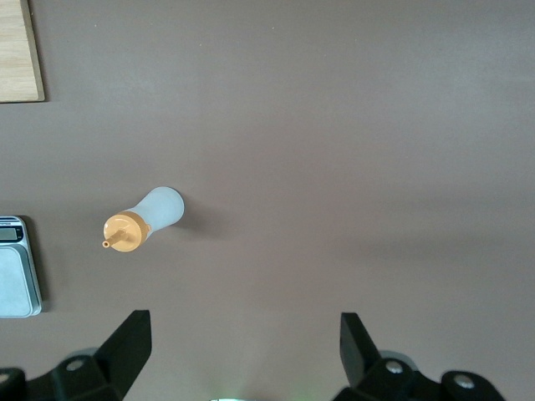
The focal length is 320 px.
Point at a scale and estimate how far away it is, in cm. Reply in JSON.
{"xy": [19, 287], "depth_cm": 60.2}
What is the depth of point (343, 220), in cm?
57.2
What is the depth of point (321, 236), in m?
0.581
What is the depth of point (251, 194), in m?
0.571
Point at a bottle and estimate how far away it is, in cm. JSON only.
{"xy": [160, 209], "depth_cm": 49.8}
